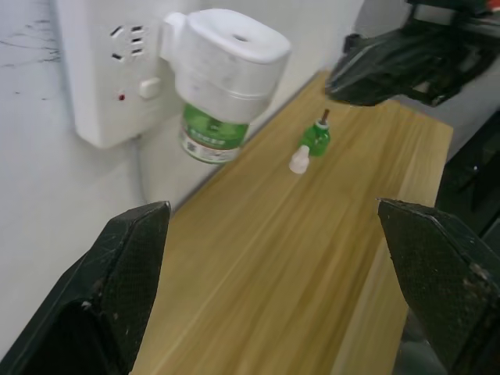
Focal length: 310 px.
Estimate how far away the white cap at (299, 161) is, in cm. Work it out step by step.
Physical size: about 4.2 cm
Endpoints: (294, 172), (307, 146)
Size in pixels = sqrt((307 - 294)^2 + (172 - 146)^2) = 29 px
Distance = focal length * physical size / size in pixels = 310 * 4.2 / 29 = 44.9 cm
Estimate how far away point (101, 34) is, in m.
0.15
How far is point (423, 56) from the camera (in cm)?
15.3
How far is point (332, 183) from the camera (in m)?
0.45
